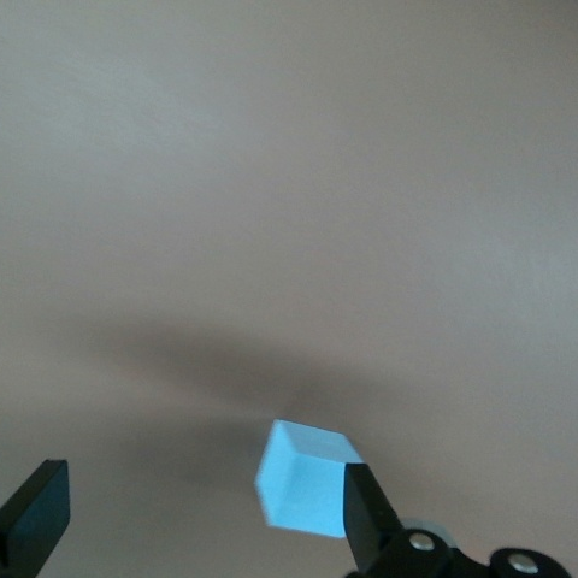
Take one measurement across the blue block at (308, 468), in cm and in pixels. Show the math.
Actual size ≈ 8.1 cm
Edge pixels: (295, 528), (318, 429)
Apparent size = sqrt((318 - 295)^2 + (528 - 429)^2) = 102 px
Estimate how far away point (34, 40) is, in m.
0.330
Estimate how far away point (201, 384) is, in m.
0.385
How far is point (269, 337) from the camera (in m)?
0.386
